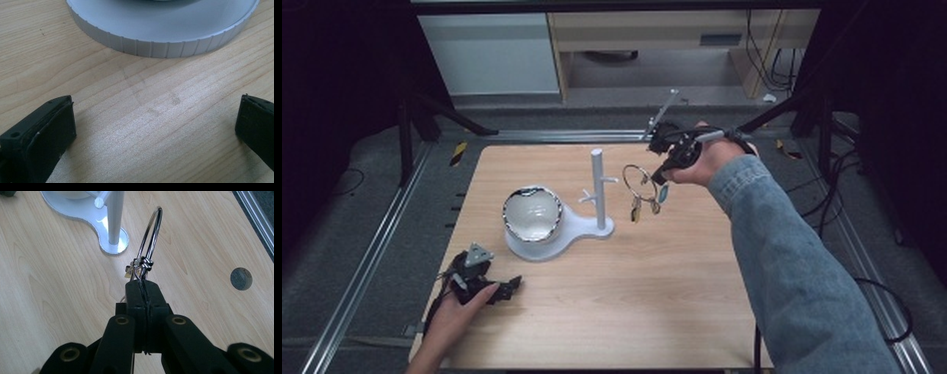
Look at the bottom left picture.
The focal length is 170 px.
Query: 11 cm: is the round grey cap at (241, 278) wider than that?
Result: Nope.
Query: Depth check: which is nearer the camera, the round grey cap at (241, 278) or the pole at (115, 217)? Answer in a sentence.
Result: For the round grey cap at (241, 278) versus the pole at (115, 217), closer to the camera is the pole.
